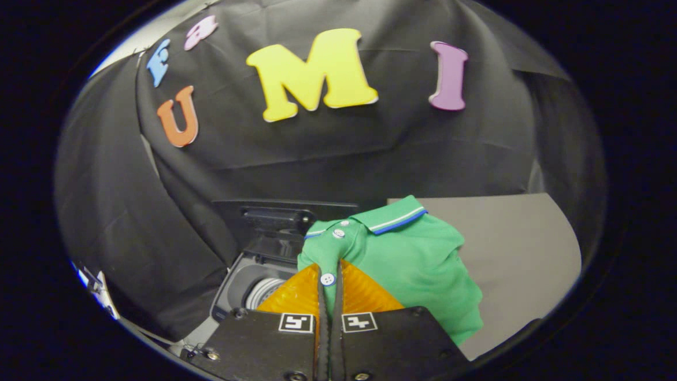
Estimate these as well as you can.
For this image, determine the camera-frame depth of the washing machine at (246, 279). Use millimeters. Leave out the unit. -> 448
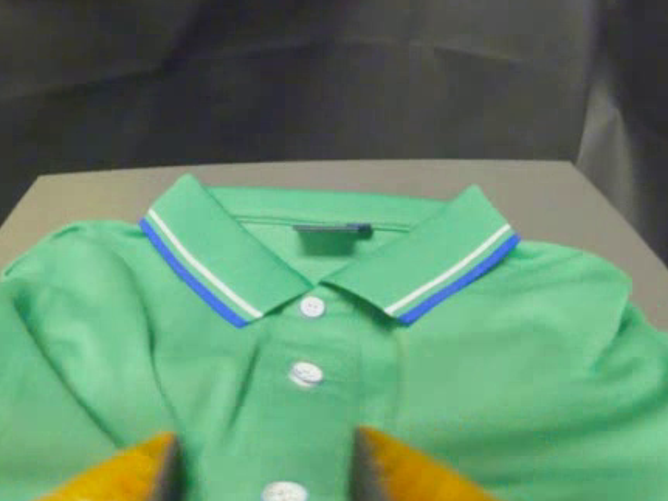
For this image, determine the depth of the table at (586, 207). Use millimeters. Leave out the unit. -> 275
